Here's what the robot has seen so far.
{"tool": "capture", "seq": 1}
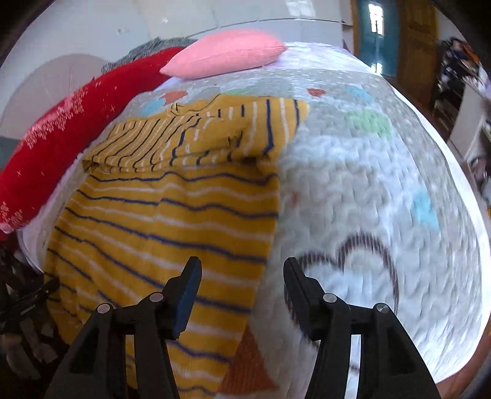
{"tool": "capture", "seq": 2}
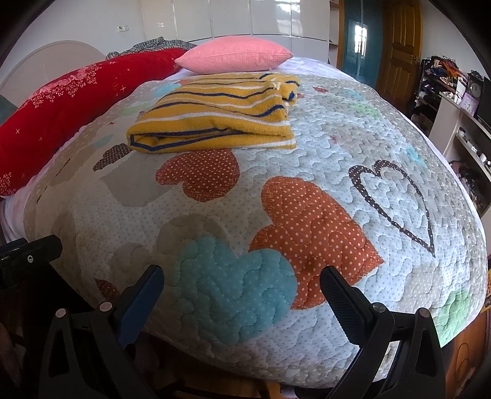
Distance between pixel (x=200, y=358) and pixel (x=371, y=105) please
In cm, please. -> 58.1 centimeters
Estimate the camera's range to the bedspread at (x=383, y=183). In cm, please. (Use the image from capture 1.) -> 16.9 centimeters
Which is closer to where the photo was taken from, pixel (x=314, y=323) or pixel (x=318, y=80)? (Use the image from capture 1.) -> pixel (x=314, y=323)
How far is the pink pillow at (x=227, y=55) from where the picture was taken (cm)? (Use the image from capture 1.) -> 43.9 centimeters
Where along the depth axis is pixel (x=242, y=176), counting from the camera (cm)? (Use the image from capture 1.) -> 19.8 centimeters
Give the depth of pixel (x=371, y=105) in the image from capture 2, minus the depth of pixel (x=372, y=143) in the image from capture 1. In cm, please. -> 13.2 centimeters
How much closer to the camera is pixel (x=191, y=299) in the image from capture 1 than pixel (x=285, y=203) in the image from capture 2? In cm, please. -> 7.1 centimeters
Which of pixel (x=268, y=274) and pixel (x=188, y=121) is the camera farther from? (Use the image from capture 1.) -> pixel (x=188, y=121)
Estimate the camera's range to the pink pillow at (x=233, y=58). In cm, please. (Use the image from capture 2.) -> 51.2 centimeters
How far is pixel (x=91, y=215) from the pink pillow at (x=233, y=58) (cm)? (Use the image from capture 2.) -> 67.1 centimeters
